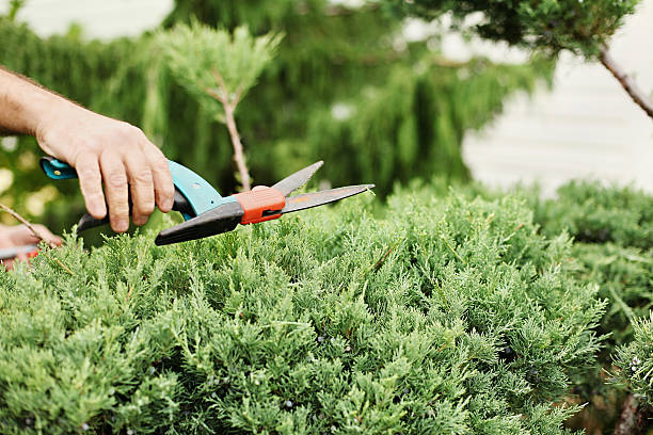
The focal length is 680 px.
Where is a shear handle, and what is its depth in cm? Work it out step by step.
Pixel: (105, 221)
Endpoints: (77, 224), (189, 203)
Apparent size = sqrt((189 - 77)**2 + (224 - 203)**2) = 114 px
True size ~ 11.1 cm
Depth = focal length * true size / apparent size = 680 * 11.1 / 114 = 66.2 cm
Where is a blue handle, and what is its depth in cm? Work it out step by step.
Pixel: (179, 178)
Endpoints: (41, 163), (235, 199)
Apparent size = sqrt((235 - 41)**2 + (199 - 163)**2) = 197 px
True size ~ 19.1 cm
Depth = focal length * true size / apparent size = 680 * 19.1 / 197 = 65.9 cm
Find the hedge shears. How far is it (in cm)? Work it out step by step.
Pixel: (220, 208)
Endpoints: (41, 166), (373, 186)
Apparent size = sqrt((373 - 41)**2 + (186 - 166)**2) = 333 px
True size ~ 31.8 cm
Depth = focal length * true size / apparent size = 680 * 31.8 / 333 = 64.9 cm
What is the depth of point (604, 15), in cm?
86.2
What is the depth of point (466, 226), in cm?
74.8
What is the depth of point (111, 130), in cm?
62.7
